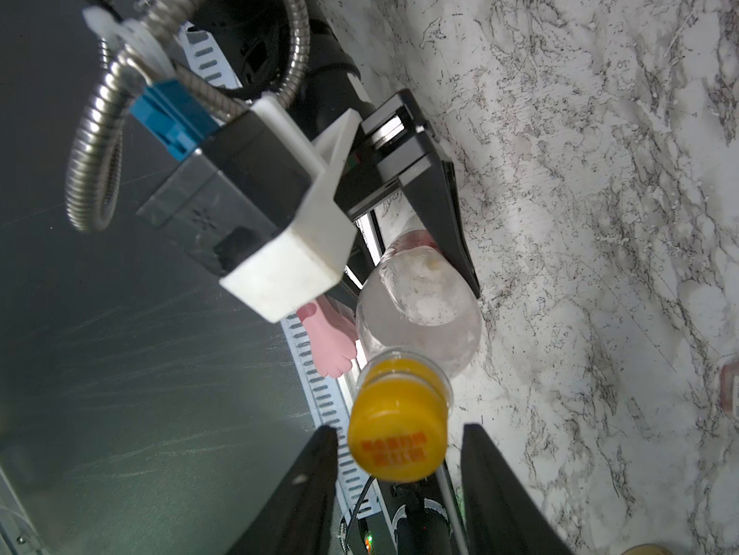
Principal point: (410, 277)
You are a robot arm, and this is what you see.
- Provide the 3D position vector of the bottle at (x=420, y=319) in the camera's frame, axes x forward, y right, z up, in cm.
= 14.1, 0.7, -2.1
